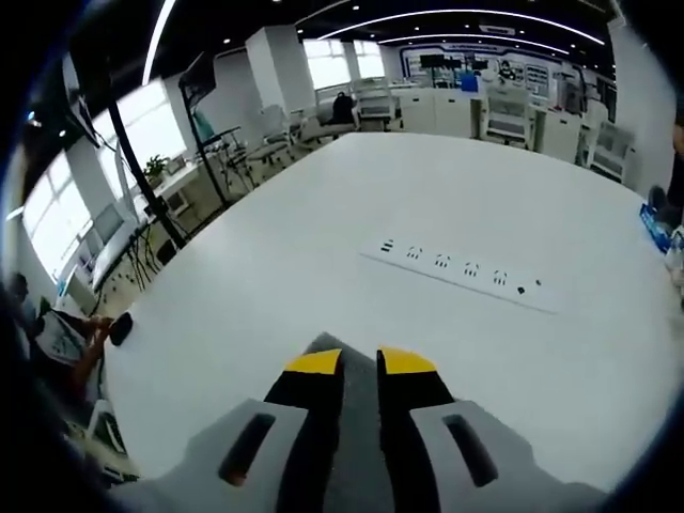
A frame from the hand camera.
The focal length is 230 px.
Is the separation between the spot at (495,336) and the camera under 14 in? Yes.
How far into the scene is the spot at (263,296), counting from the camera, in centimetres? Somewhere near 31 cm.
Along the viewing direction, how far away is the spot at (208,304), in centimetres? I'd say 32 cm.
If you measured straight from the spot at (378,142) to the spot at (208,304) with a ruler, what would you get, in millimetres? Around 713 mm.
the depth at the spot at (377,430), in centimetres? 16 cm or so.
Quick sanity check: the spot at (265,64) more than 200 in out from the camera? No.
